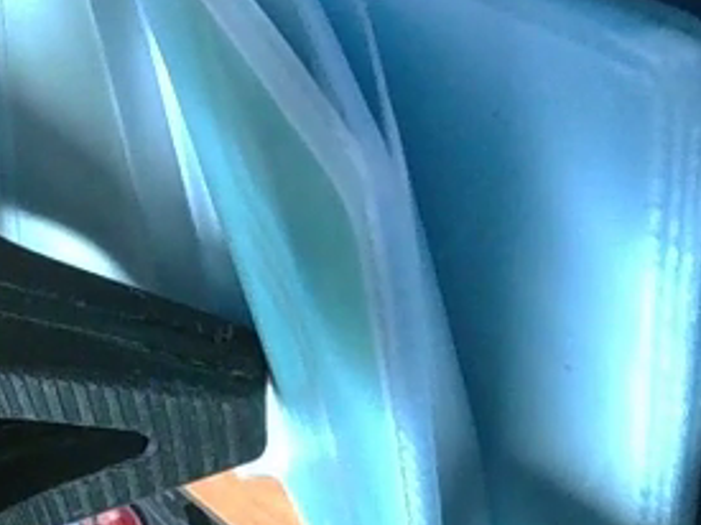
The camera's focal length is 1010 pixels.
**In this image, is the spot at column 258, row 256 over 60 millimetres away from the camera?**
yes

**Give the depth of the spot at column 110, row 200 relative to the camera. [mm] A rough figure will do.**
127 millimetres

**I need to know which of the spot at column 409, row 368 and the spot at column 169, row 115 is farther from the camera.**
the spot at column 169, row 115

**For my depth test, please say which of the spot at column 243, row 503 and the spot at column 442, row 235 is the farther object.**
the spot at column 243, row 503

**Are the camera and the spot at column 572, row 42 separated by more than 150 millimetres?**
no

**How far do you reckon the spot at column 110, row 200 is from the spot at column 572, row 42, in mm? A rough figure will do.**
76 millimetres

**how far apart the spot at column 243, row 503 and the spot at column 258, row 256
[mm] A rough figure will do.**
96 millimetres

